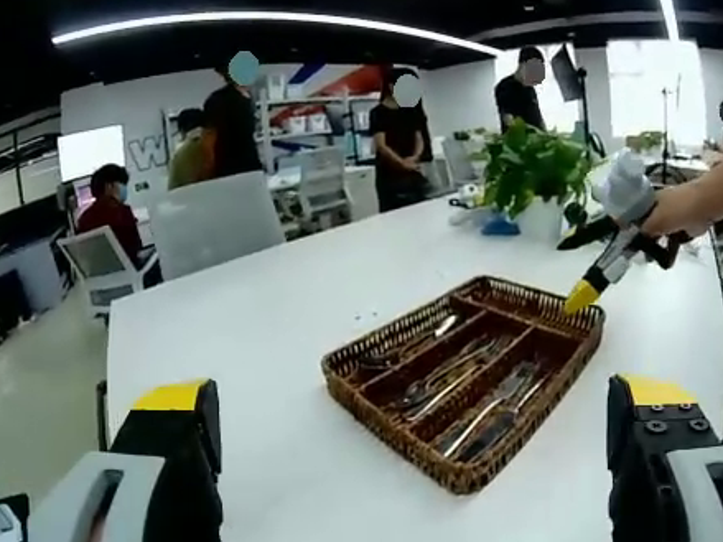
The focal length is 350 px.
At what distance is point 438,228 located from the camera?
111.0 cm

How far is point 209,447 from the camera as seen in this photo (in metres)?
0.091

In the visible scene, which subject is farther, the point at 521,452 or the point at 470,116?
the point at 470,116

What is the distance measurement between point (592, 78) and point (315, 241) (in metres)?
5.327

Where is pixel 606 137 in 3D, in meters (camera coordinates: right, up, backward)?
(3.668, 1.953, -4.002)

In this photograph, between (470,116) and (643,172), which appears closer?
(643,172)

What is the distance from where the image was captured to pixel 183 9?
2483 millimetres

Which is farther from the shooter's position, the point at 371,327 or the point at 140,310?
the point at 140,310

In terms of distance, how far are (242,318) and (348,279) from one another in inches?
10.37

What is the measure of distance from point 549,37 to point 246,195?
540.5 cm

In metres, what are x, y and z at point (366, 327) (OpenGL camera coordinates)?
(0.008, -0.099, -0.613)

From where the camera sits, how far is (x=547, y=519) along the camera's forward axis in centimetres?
22.7

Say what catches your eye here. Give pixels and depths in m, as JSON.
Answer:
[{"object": "white table", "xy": [251, 325], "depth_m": 0.666}]

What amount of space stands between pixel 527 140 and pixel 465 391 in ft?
2.357

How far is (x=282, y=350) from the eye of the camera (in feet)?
1.892

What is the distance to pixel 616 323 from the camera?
46.9 cm

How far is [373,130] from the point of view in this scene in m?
2.169

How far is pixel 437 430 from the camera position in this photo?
0.359m
